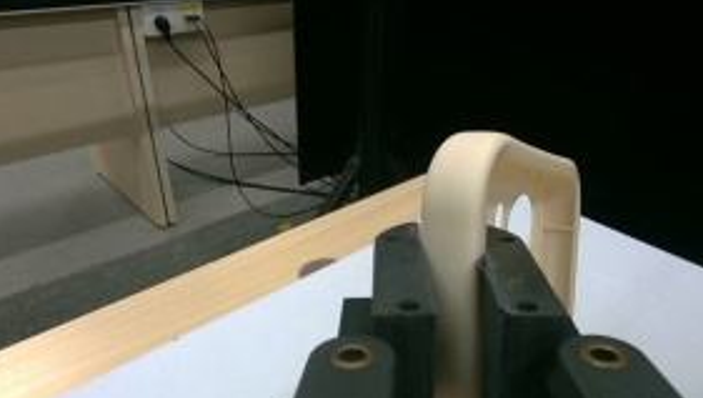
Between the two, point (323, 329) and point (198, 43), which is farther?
point (198, 43)

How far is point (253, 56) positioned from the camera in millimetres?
1743

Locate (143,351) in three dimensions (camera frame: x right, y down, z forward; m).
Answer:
(-0.155, 0.116, 0.417)

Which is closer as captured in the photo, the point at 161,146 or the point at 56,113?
the point at 56,113

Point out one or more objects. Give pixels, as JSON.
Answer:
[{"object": "case", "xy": [496, 221]}]

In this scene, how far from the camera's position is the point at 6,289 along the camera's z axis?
5.008 feet

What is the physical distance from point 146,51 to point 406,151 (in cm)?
74.8

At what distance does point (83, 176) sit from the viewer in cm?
212.0

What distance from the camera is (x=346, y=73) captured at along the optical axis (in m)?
1.481

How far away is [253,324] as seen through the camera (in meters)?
0.416

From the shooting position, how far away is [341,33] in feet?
4.671

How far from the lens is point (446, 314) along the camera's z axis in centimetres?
9.4

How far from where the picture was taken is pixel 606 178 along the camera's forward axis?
3.498 ft

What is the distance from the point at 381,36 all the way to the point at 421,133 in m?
0.267

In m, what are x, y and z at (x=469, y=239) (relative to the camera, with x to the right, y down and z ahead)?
(0.021, 0.007, 0.094)

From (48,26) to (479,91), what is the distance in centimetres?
104.2

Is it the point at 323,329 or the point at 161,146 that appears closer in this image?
the point at 323,329

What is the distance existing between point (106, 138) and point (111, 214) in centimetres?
37.6
